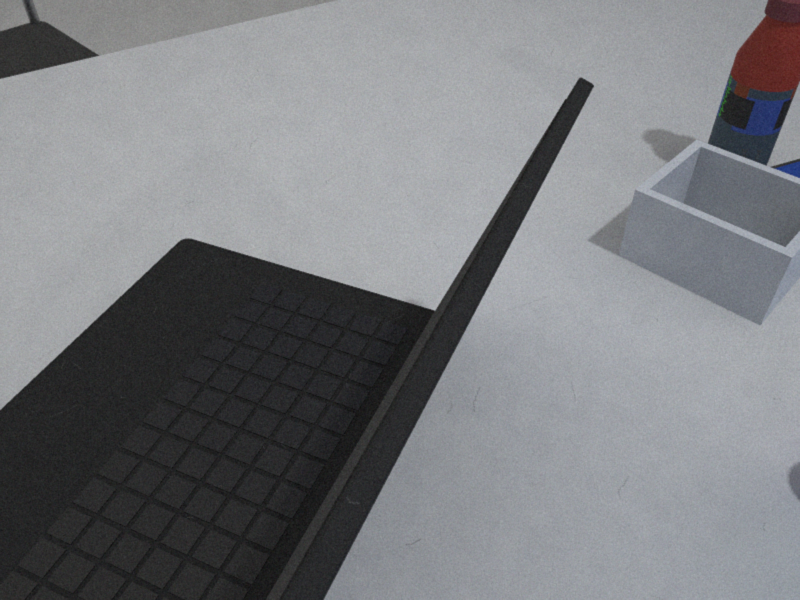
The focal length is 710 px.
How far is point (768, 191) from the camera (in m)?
0.515
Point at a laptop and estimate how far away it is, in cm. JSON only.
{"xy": [229, 422], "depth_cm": 41.2}
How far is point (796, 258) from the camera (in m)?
0.456
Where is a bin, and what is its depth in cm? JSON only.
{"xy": [711, 242], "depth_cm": 47.4}
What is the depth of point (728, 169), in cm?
52.8
